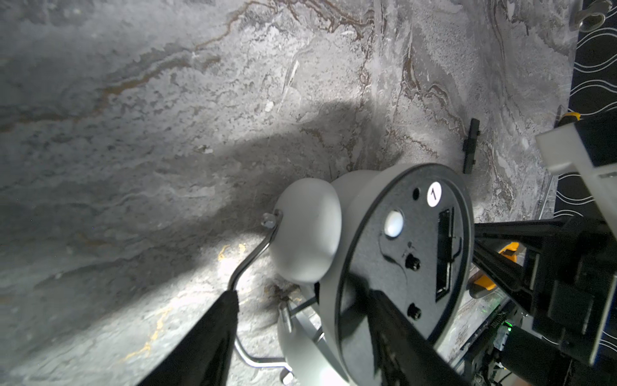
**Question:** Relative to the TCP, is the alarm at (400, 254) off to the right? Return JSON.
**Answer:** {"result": true}

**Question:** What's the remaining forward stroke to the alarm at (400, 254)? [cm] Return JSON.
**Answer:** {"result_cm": 2.0}

